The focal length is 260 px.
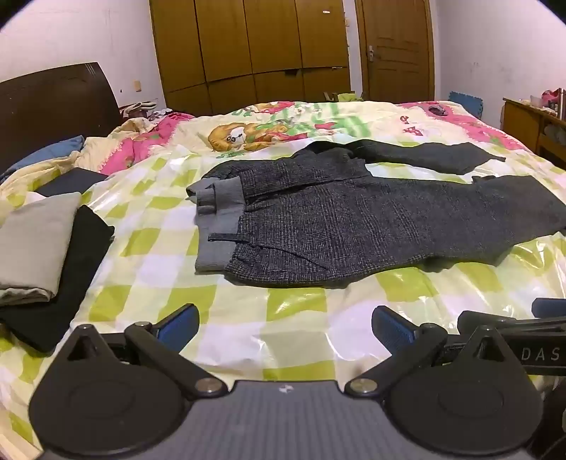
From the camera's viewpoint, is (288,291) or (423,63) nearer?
(288,291)

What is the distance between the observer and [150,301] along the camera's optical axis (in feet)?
0.834

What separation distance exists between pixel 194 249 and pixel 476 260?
33.8cm

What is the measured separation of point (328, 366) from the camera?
0.181 meters

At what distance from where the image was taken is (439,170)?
43.9 cm

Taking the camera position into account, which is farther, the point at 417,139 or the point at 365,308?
the point at 417,139

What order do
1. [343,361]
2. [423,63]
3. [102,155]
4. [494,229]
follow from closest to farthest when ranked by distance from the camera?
[343,361]
[494,229]
[102,155]
[423,63]

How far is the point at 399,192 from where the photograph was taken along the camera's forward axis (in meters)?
0.359

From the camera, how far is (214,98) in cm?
202.6

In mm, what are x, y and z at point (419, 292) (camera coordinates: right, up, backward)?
(125, -43, -220)

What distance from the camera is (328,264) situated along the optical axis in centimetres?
25.8

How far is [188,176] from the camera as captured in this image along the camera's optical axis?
1.609 ft

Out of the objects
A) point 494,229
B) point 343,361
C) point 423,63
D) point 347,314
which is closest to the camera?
point 343,361

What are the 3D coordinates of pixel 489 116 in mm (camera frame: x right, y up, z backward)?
(1833, 1161, -1612)

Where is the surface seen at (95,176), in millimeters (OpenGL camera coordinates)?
(-589, 213, -639)

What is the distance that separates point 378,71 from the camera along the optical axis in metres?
2.257

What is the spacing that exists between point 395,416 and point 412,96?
323.0 centimetres

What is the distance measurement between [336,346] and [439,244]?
0.531ft

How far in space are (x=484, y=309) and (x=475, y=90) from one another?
2.697m

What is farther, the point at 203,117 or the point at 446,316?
the point at 203,117

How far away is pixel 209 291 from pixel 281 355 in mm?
109

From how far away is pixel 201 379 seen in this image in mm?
62

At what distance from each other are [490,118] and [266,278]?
8.459 ft
